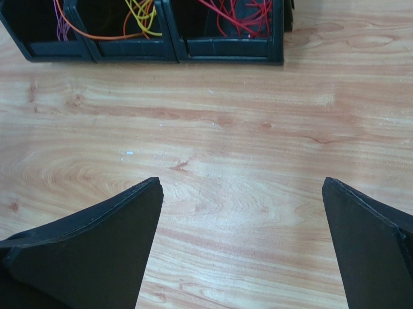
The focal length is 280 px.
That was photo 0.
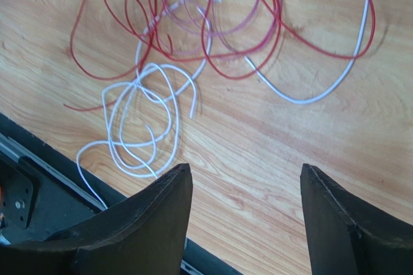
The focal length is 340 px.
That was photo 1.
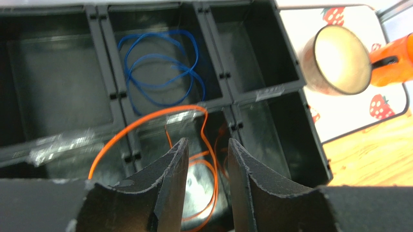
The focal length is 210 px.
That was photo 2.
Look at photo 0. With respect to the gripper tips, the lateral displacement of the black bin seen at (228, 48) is 1.4 centimeters left.
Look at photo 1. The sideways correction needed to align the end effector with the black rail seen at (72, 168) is 20.3 centimeters left.
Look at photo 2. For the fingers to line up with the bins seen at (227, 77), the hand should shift 2.2 centimeters right.
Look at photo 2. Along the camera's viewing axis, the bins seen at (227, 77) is 25.8 centimeters out.
